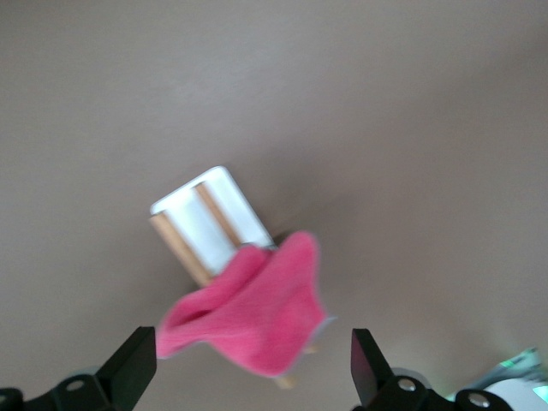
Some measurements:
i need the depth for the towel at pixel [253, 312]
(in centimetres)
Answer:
around 32.4 centimetres
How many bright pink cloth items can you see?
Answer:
Just one.
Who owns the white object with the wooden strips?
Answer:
I can't tell from the photo who owns it.
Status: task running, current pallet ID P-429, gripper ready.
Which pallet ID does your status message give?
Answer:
The status message gives pallet ID P-429.
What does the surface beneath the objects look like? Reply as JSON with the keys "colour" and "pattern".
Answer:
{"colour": "greyish brown", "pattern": "plain"}
